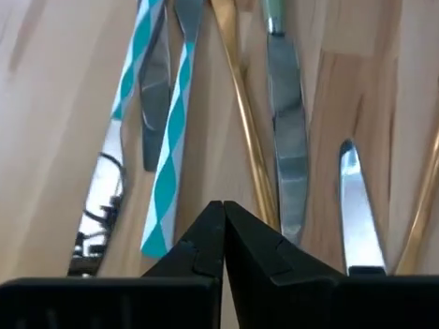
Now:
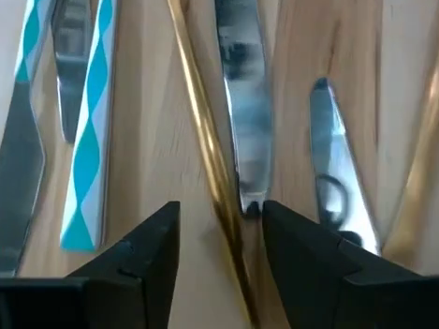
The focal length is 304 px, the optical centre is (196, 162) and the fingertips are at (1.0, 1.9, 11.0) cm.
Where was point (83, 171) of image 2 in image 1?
[162, 197]
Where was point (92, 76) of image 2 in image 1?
[172, 124]
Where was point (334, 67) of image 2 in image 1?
[358, 133]
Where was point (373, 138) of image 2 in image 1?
[387, 191]
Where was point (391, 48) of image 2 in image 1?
[404, 124]
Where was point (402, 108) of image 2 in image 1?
[411, 171]
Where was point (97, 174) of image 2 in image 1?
[173, 200]
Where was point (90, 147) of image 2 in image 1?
[168, 179]
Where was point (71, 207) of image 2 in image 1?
[152, 223]
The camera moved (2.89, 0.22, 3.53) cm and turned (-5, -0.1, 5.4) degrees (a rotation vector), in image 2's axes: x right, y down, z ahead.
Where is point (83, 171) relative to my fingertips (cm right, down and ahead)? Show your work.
In image 1: (162, 197)
Lens distortion: small
Without the rotation = (162, 197) rotated by (5, 0.1, -5.4) degrees = (165, 173)
Disparity in x = 165 - 83 = 82 px
Pixels from centre = 165 - 196 = -31 px
Depth = (focal length · move right - pixels from centre · move ahead) / disparity = (304 · 2.89 - (-31) · 3.53) / 82 = (878.56 - (-109.43)) / 82 = 987.99 / 82 = 12.0 cm
Right of the camera = (x - centre x) · depth / focal length = (83 - 196) · 12.0 / 304 = -4.5 cm
Down from the camera = (y - centre y) · depth / focal length = (171 - 162) · 12.0 / 304 = 0.4 cm
From the fingertips = (right, down, depth) - fingertips = (-4.5, 0.4, 12.0) - (1.0, 1.9, 11.0) = (-5.5, -1.5, 1.0) cm
Between the fingers? no
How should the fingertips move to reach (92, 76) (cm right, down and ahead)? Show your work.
In image 1: (172, 124)
Lens distortion: small
Without the rotation = (172, 124) rotated by (5, 0.1, -5.4) degrees = (167, 99)
Disparity in x = 167 - 92 = 75 px
Pixels from centre = 167 - 196 = -29 px
Depth = (focal length · move right - pixels from centre · move ahead) / disparity = (304 · 2.89 - (-29) · 3.53) / 75 = (878.56 - (-102.37)) / 75 = 980.93 / 75 = 13.1 cm
Right of the camera = (x - centre x) · depth / focal length = (92 - 196) · 13.1 / 304 = -4.5 cm
Down from the camera = (y - centre y) · depth / focal length = (76 - 162) · 13.1 / 304 = -3.7 cm
From the fingertips = (right, down, depth) - fingertips = (-4.5, -3.7, 13.1) - (1.0, 1.9, 11.0) = (-5.5, -5.6, 2.1) cm
Between the fingers? no
